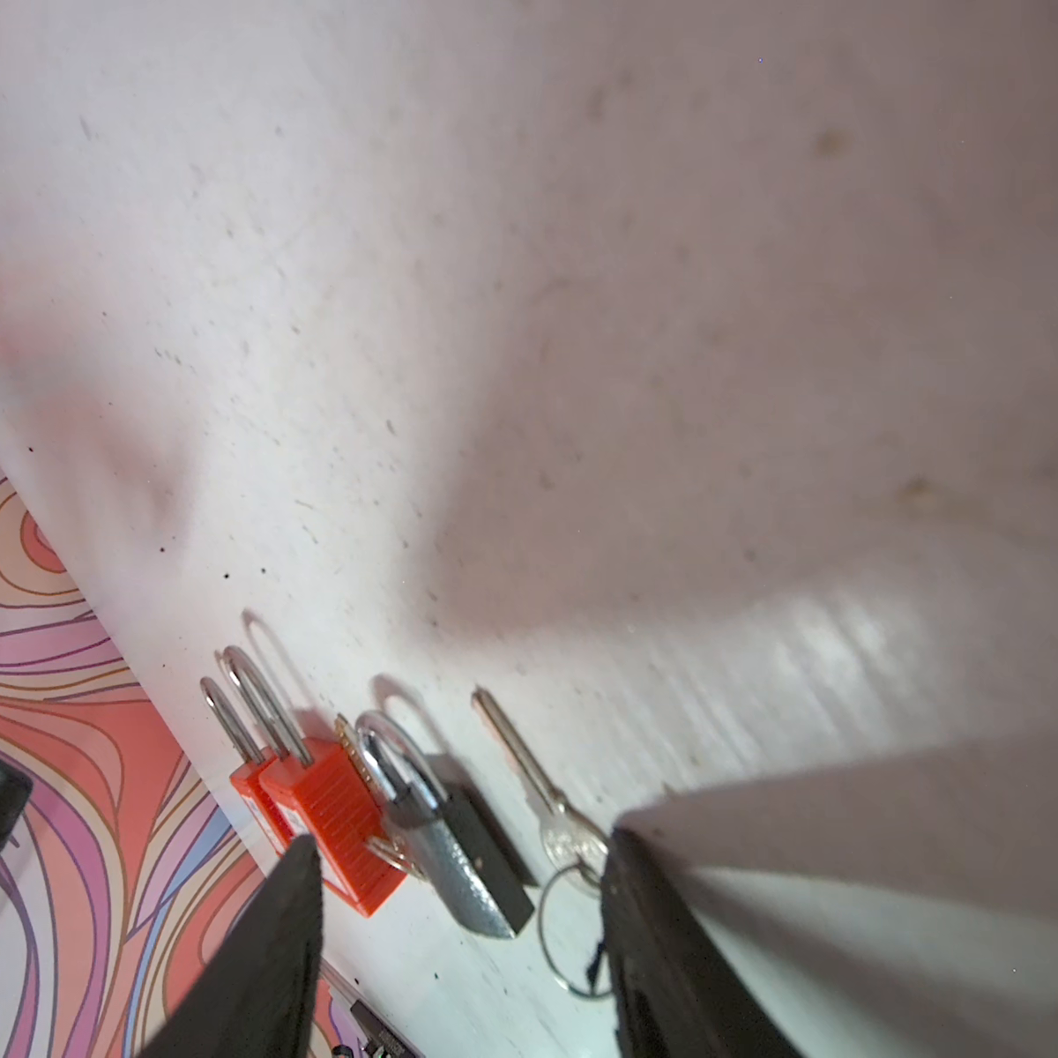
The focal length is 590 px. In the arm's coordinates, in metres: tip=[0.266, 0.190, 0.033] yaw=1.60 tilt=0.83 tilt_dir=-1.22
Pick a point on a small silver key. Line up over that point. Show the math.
Small silver key: at (570, 839)
Spot straight below the gripper: (530, 771)
Error right in the picture ~ 0.010 m
Error up in the picture ~ -0.010 m
Picture right, in the arm's axes = (cos(yaw), sin(yaw)) = (cos(1.60), sin(1.60)) = (-0.029, 1.000)
Picture up, in the arm's axes = (-sin(yaw), cos(yaw)) = (-1.000, -0.029)
Move = error right * picture right + error up * picture up = 0.010 * (-0.029, 1.000) + (-0.010) * (-1.000, -0.029) = (0.010, 0.010) m
New position = tip + move = (0.266, 0.190) + (0.010, 0.010) = (0.276, 0.200) m
Distance to move = sqrt(0.010**2 + 0.010**2) = 0.014 m
Lined up before moving (within 0.02 m)? 0.014 < 0.02, so yes
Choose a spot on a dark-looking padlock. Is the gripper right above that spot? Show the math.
Dark-looking padlock: at (435, 828)
Spot straight below the gripper: (530, 771)
Error right in the picture ~ -0.014 m
Error up in the picture ~ -0.026 m
Picture right, in the arm's axes = (cos(yaw), sin(yaw)) = (cos(1.60), sin(1.60)) = (-0.029, 1.000)
Picture up, in the arm's axes = (-sin(yaw), cos(yaw)) = (-1.000, -0.029)
Move = error right * picture right + error up * picture up = -0.014 * (-0.029, 1.000) + (-0.026) * (-1.000, -0.029) = (0.026, -0.013) m
New position = tip + move = (0.266, 0.190) + (0.026, -0.013) = (0.292, 0.177) m
Distance to move = sqrt(0.026**2 + (-0.013)**2) = 0.029 m
Lined up (within 0.02 m)? 0.029 >= 0.02, so no
